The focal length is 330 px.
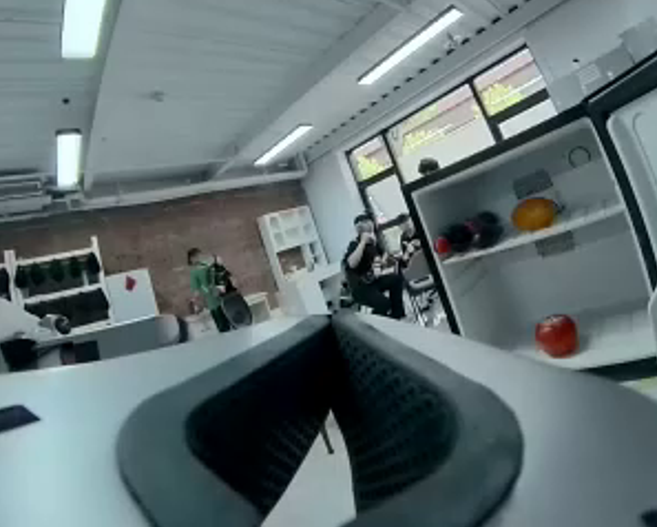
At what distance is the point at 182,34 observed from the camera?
6.147 ft

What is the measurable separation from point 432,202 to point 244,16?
217.1 centimetres

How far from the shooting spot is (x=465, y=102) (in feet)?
12.59

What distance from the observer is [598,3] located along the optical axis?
7.268 feet

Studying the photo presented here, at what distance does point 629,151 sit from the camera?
0.33 m

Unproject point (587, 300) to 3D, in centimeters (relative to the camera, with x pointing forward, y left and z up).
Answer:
(67.1, -57.1, -11.8)

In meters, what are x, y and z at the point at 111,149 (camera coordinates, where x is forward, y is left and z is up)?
(3.237, 2.460, 1.123)

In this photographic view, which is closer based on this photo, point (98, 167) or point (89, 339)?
point (89, 339)

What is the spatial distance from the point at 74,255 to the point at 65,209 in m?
0.69

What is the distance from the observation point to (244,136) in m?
4.01

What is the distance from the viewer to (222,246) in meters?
4.86

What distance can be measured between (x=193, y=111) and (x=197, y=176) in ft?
5.32

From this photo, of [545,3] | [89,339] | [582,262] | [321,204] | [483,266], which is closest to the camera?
[89,339]

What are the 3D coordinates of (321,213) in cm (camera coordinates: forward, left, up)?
(524.9, 10.5, 76.5)

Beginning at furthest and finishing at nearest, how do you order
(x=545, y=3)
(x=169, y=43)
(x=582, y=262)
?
(x=545, y=3)
(x=169, y=43)
(x=582, y=262)

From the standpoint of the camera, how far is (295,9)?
199.4cm

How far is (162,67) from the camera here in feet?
7.14

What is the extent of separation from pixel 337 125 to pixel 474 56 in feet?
7.44

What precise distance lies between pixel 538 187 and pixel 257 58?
8.751 ft

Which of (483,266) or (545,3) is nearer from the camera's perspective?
(483,266)

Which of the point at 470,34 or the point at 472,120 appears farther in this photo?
the point at 472,120

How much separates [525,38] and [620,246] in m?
3.81

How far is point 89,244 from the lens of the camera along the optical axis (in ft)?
12.57
